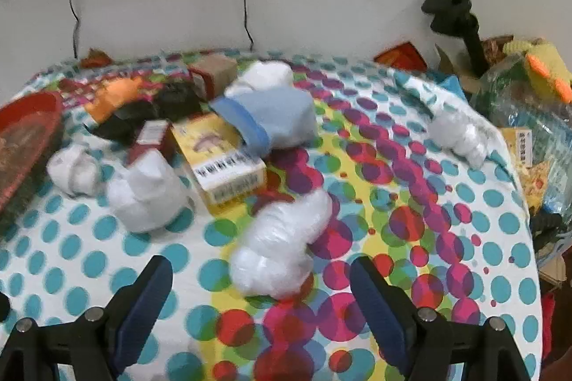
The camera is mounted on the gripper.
Depth-wise, the yellow box at column 226, row 172 or the plastic bag at column 270, row 261: which comes first? Use a full sentence. Depth-wise, of the yellow box at column 226, row 172 and the plastic bag at column 270, row 261, the nearer is the plastic bag.
Measure the width of the plastic bag at column 270, row 261 from the image. Use a full sentence. The span of the plastic bag at column 270, row 261 from edge to edge is 1.6 in.
I need the actual distance from the plastic bag at column 270, row 261 to the yellow box at column 226, row 172, not the on-screen one. Reply in plain English. Straight-line distance, the plastic bag at column 270, row 261 to the yellow box at column 226, row 172: 3.0 in.
